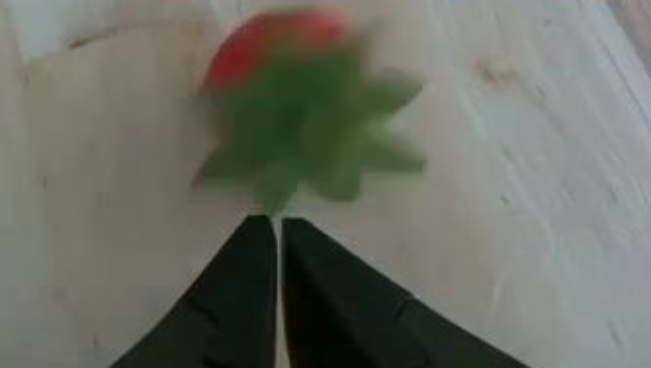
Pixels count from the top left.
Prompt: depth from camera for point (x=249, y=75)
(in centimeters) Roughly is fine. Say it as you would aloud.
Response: thirteen centimetres

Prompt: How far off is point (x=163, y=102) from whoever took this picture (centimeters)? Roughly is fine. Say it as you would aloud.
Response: thirteen centimetres

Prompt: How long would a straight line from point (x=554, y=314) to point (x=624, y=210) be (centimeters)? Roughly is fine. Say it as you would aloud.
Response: three centimetres

